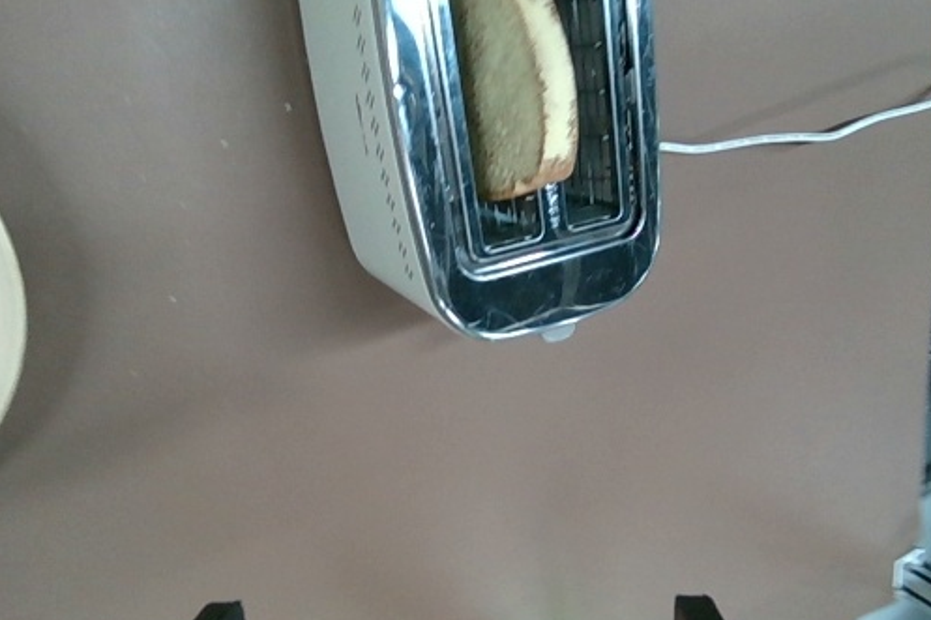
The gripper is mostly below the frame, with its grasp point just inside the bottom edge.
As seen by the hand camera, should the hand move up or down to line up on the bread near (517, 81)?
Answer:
up
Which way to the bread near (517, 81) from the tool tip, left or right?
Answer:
right
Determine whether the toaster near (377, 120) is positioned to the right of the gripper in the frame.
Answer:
no
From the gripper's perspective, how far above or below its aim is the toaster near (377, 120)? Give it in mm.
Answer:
up by 150 mm
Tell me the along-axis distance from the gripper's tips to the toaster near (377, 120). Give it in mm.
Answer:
224 mm
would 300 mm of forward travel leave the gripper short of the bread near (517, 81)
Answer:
no
